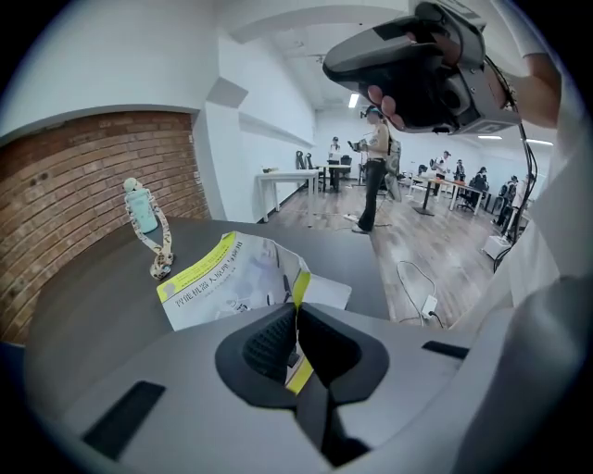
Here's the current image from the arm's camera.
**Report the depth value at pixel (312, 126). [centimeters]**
approximately 474.0 cm

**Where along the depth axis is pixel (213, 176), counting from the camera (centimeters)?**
approximately 113.3 cm

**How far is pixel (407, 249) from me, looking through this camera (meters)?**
approximately 1.594 m

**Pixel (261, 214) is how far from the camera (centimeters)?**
approximately 246.8 cm

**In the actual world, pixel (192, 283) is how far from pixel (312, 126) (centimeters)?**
approximately 635.7 cm

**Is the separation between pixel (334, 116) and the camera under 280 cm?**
no

